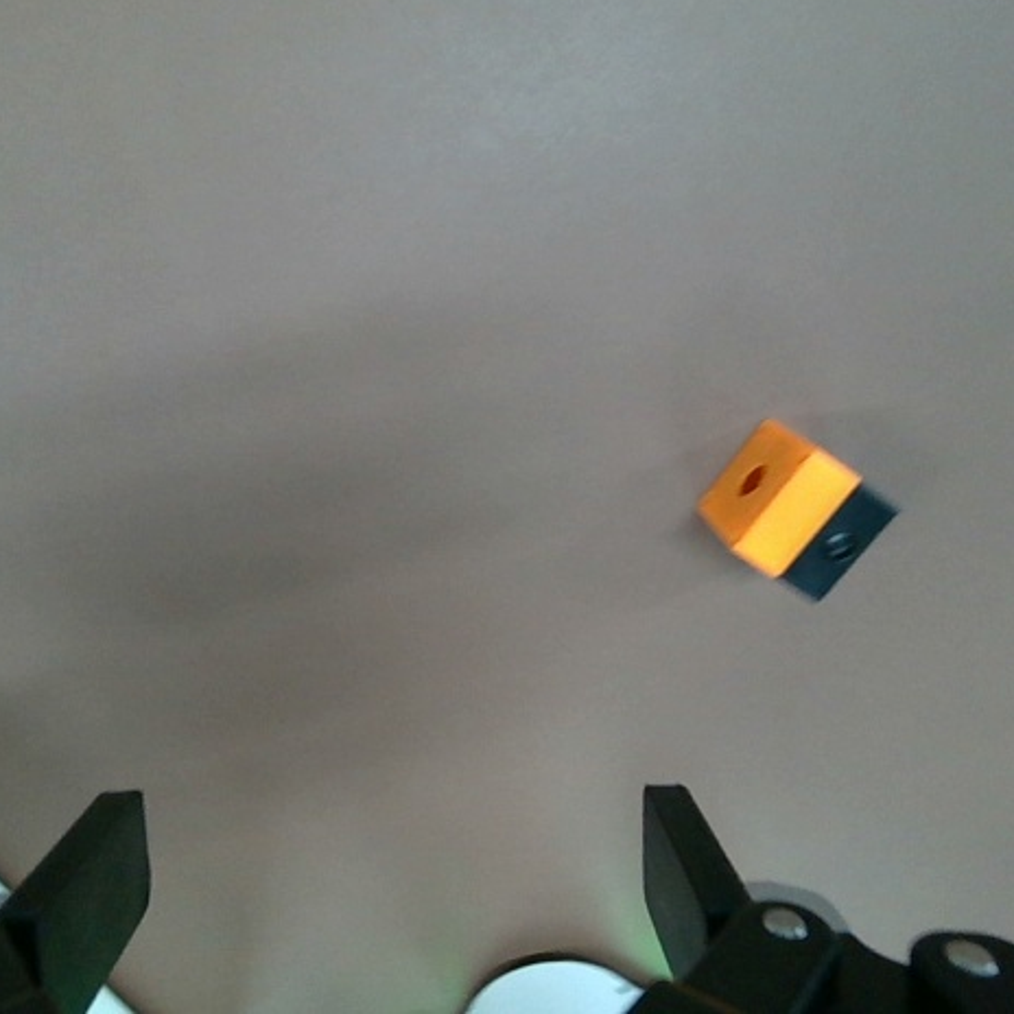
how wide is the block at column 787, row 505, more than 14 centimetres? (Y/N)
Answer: N
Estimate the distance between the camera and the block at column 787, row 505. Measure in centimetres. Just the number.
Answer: 46.5
